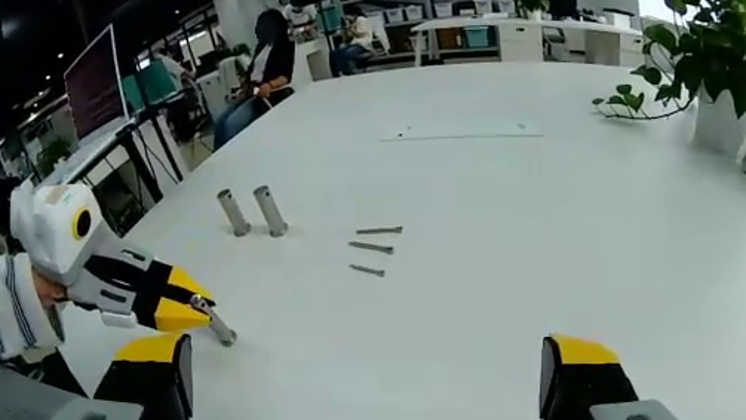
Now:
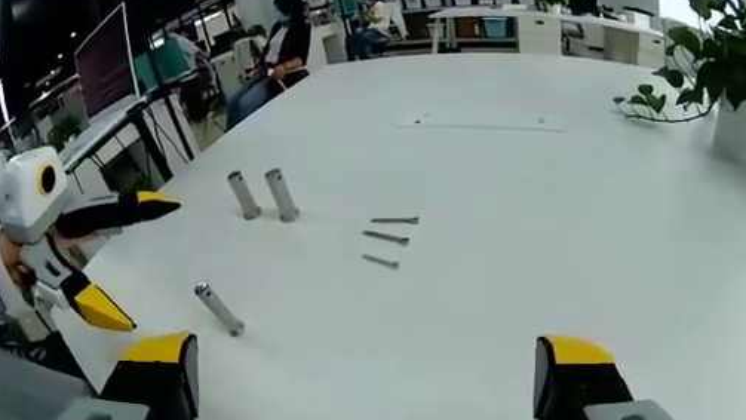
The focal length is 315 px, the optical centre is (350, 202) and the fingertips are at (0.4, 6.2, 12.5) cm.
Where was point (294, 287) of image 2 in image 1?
[285, 297]
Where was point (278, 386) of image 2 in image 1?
[271, 392]
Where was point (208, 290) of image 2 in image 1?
[202, 301]
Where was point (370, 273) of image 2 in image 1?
[359, 282]
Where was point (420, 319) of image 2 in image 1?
[408, 324]
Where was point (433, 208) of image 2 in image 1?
[419, 217]
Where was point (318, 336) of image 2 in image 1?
[309, 343]
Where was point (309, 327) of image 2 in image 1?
[300, 334]
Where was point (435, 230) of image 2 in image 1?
[421, 238]
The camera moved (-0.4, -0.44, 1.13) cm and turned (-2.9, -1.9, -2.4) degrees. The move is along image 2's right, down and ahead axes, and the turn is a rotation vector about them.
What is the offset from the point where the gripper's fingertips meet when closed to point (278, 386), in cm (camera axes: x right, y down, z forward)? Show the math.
Match in image 1: (271, 392)
Lens distortion: too large to triangulate
Estimated depth: about 21.1 cm
Right of the camera: about -5.6 cm
Down from the camera: about 14.4 cm
From the fingertips = (right, down, depth) - fingertips = (-5.6, 14.4, 21.1) - (0.4, 6.2, 12.5) = (-6.0, 8.2, 8.6) cm
Between the fingers? no
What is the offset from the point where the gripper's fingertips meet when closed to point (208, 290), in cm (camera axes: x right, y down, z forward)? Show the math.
Match in image 1: (202, 301)
Lens distortion: too large to triangulate
Estimated depth: about 22.9 cm
Right of the camera: about -11.5 cm
Down from the camera: about 7.1 cm
From the fingertips = (right, down, depth) - fingertips = (-11.5, 7.1, 22.9) - (0.4, 6.2, 12.5) = (-11.9, 0.9, 10.4) cm
Between the fingers? no
